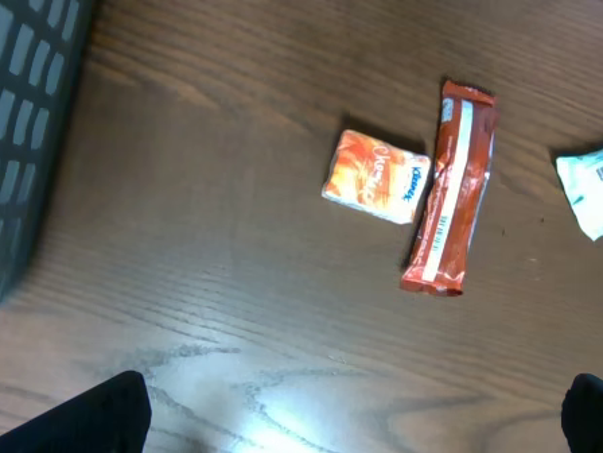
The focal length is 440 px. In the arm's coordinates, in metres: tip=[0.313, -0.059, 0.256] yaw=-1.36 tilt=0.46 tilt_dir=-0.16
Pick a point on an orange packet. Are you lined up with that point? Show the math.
Orange packet: at (435, 271)
Where the gripper would land: (295, 275)
Gap right in the image ≈ 0.108 m
Gap up in the image ≈ 0.004 m
Image right, in the arm's axes = (cos(yaw), sin(yaw)) = (cos(-1.36), sin(-1.36)) = (0.209, -0.978)
Image up, in the arm's axes = (-sin(yaw), cos(yaw)) = (0.978, 0.209)
Move = gap right × image right + gap up × image up = 0.108 × (0.209, -0.978) + 0.004 × (0.978, 0.209) = (0.026, -0.105) m
New position = tip + move = (0.313, -0.059) + (0.026, -0.105) = (0.339, -0.164) m
Length of the move = √(0.026² + (-0.105)²) = 0.108 m
Lined up (within 0.02 m)? 0.108 ≥ 0.02, so no
